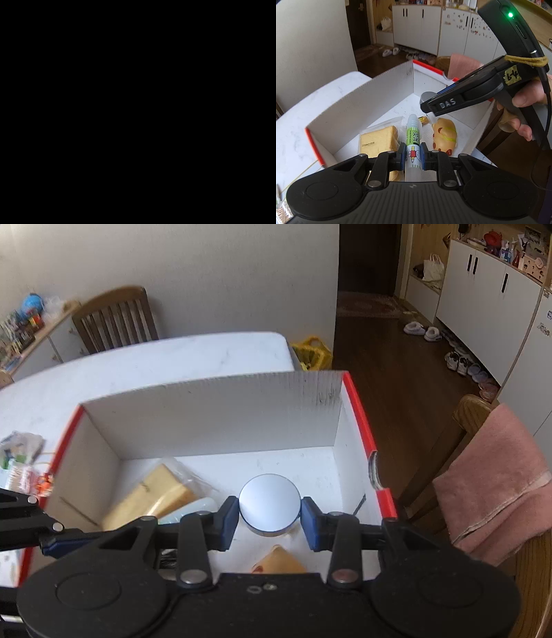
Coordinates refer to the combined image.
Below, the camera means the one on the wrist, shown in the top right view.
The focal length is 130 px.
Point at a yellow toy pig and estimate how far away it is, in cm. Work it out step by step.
Location: (446, 136)
Opposite edges: (432, 136), (457, 136)
Span in the image = 457 - 432 = 25 px
Physical span ~ 4.7 cm
Depth = focal length * physical span / span in the image = 130 * 4.7 / 25 = 24.4 cm
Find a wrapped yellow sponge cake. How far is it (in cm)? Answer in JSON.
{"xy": [379, 139], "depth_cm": 21.5}
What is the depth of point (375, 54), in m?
2.335
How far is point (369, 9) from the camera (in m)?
1.951
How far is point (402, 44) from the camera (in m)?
2.205
